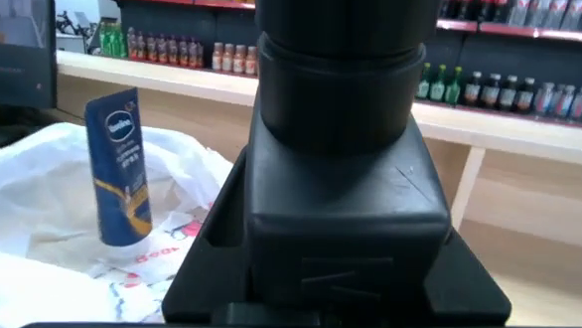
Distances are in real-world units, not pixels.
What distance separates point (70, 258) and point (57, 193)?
0.09m

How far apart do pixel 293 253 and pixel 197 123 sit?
64.1 centimetres

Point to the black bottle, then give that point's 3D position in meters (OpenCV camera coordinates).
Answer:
(124, 172), at (-0.179, 0.009, 0.353)

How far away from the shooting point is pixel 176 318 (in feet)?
0.22

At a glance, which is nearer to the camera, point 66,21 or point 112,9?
point 112,9

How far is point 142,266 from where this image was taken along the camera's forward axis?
15.24 inches

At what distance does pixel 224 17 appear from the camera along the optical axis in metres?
2.06

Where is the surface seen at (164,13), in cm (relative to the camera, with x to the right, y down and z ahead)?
(-81.9, -97.5, 210.7)

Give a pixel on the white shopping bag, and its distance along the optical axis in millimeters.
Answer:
(27, 231), 385 millimeters

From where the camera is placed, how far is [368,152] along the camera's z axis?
6.8cm

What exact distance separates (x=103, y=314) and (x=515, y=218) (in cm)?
58.2

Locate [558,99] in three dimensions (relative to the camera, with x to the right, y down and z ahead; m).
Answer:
(1.312, -0.314, 1.574)

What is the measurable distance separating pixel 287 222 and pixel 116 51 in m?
2.32

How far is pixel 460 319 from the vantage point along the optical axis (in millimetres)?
64

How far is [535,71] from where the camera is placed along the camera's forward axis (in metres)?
1.73

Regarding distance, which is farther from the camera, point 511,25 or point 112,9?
point 112,9

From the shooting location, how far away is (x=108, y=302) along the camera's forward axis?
0.994 feet

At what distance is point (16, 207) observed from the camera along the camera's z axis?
37.3cm

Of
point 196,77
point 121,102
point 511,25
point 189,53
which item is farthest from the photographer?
point 189,53
